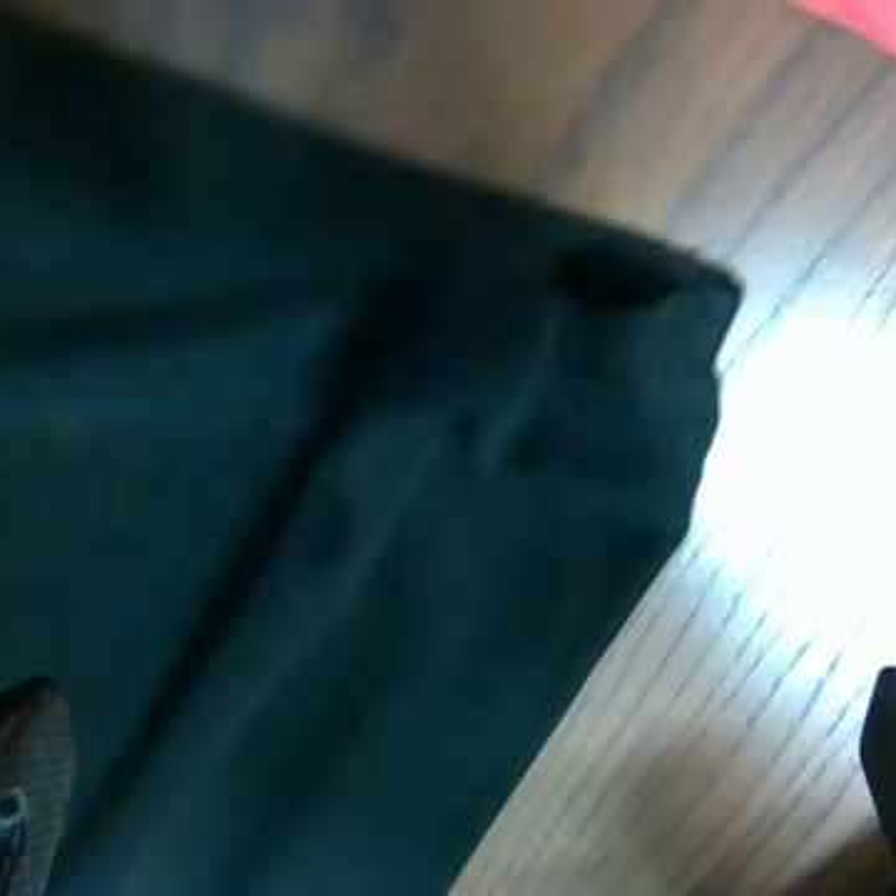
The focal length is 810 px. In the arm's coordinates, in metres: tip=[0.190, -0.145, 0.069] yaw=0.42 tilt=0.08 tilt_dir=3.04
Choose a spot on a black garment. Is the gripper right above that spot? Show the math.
Black garment: at (195, 419)
Where the gripper would land: (488, 466)
Gap right in the image ≈ -0.063 m
Gap up in the image ≈ 0.006 m
Image right, in the arm's axes = (cos(yaw), sin(yaw)) = (cos(0.42), sin(0.42)) = (0.913, 0.408)
Image up, in the arm's axes = (-sin(yaw), cos(yaw)) = (-0.408, 0.913)
Move = gap right × image right + gap up × image up = -0.063 × (0.913, 0.408) + 0.006 × (-0.408, 0.913) = (-0.060, -0.020) m
New position = tip + move = (0.190, -0.145) + (-0.060, -0.020) = (0.130, -0.165) m
Distance to move = √((-0.060)² + (-0.020)²) = 0.063 m
Lined up (within 0.02 m)? 0.063 ≥ 0.02, so no
